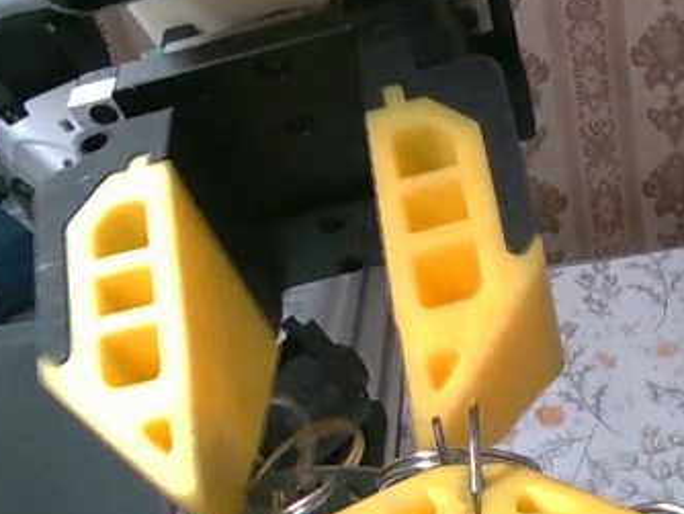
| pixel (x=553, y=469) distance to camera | 52.8 cm |
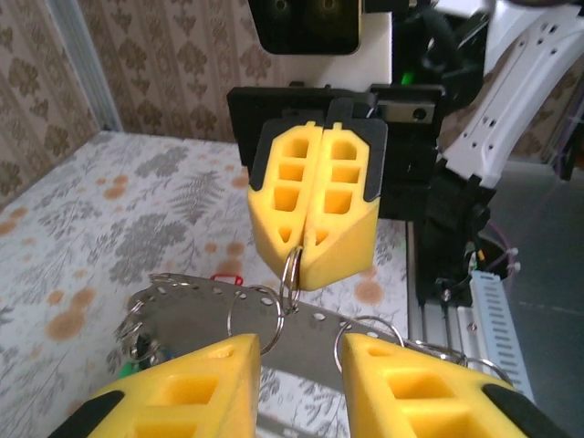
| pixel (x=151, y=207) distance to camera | 63.2 cm |
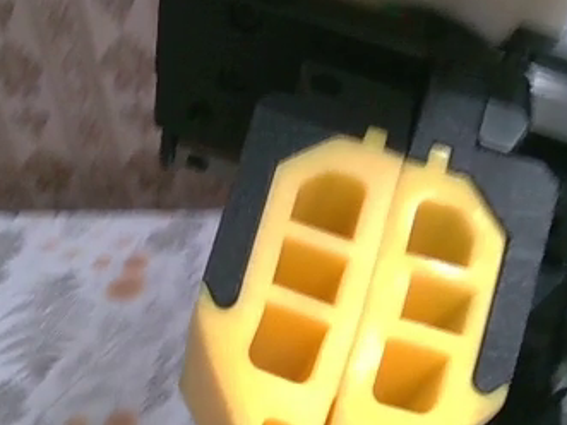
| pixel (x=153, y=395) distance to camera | 55.5 cm |
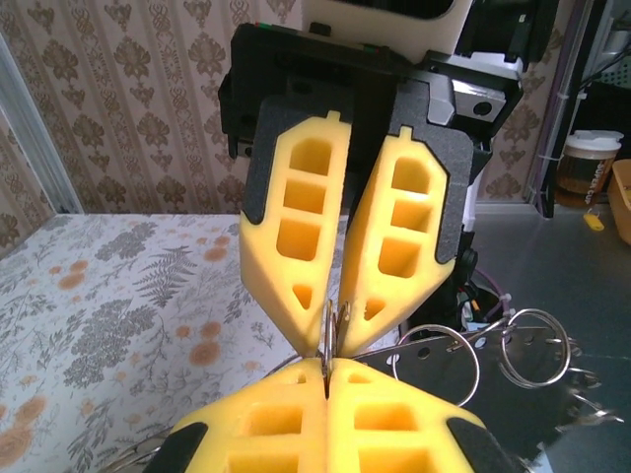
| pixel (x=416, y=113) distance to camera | 11.4 cm |
